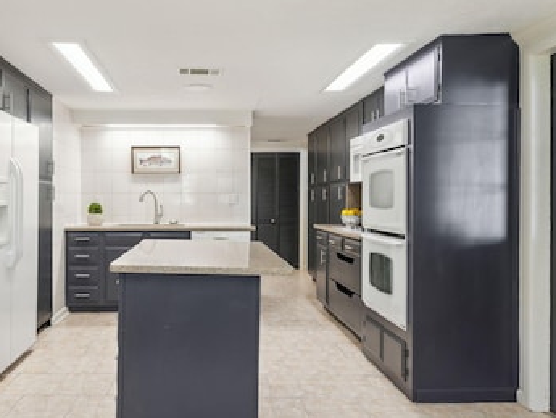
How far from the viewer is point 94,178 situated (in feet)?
18.4

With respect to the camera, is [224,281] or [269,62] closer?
[224,281]

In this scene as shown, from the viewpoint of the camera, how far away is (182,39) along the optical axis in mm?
3044

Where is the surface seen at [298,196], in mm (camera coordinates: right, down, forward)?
(324, -241, 9028)

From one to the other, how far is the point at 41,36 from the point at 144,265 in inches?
70.5

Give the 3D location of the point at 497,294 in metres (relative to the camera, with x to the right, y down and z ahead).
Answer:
(1.30, 0.52, 3.22)

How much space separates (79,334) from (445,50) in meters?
3.62

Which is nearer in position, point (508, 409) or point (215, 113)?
point (508, 409)

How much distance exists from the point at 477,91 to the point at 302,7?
1.28 meters

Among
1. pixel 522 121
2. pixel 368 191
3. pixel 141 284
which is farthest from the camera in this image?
pixel 368 191

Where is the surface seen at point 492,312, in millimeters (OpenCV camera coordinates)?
(1268, 623, 3219)

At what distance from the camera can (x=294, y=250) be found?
8959 millimetres

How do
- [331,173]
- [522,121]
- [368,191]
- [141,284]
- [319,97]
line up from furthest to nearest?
[331,173] > [319,97] > [368,191] > [522,121] > [141,284]

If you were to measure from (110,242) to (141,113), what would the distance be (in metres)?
1.55

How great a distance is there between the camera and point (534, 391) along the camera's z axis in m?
3.15

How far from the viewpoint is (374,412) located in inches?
117

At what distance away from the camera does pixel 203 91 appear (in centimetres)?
454

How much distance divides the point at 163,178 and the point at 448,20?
3.77 meters

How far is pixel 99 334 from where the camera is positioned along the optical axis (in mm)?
4194

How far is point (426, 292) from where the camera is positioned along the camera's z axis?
314cm

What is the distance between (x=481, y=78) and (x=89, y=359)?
331 centimetres

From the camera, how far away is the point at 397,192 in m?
3.30
